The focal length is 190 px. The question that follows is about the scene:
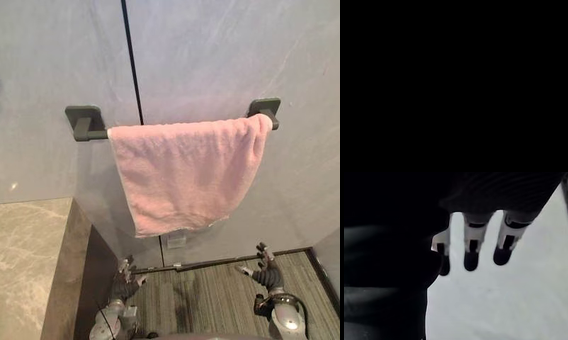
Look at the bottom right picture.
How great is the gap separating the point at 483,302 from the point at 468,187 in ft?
1.183

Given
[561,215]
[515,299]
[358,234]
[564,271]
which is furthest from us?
[561,215]

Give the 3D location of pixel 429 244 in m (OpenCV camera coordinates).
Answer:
(-0.009, -0.004, 0.064)

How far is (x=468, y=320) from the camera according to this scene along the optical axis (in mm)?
367

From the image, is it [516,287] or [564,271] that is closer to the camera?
[516,287]

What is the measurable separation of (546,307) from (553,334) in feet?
0.234

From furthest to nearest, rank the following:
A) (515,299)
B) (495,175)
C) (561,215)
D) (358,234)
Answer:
(561,215) > (515,299) > (495,175) > (358,234)

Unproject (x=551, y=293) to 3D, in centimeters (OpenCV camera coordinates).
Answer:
(27.4, 10.7, 52.9)

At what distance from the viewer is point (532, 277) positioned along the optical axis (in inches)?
20.37

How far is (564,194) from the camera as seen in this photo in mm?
767

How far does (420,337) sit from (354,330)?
0.086ft

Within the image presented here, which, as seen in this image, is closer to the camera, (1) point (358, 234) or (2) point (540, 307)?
(1) point (358, 234)

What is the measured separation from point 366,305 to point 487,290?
0.387m

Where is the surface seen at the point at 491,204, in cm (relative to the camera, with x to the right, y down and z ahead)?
(1.5, -2.1, 8.3)

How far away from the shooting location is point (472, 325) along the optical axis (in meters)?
0.366

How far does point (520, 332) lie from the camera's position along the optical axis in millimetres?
419

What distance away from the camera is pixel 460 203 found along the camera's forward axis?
77 millimetres

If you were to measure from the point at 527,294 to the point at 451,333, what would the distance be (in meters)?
0.245

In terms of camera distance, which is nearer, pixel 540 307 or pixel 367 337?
pixel 367 337

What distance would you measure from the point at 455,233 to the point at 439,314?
192 millimetres

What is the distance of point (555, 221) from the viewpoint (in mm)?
694

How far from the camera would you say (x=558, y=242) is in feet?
2.132

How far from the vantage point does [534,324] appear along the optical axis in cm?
44.8
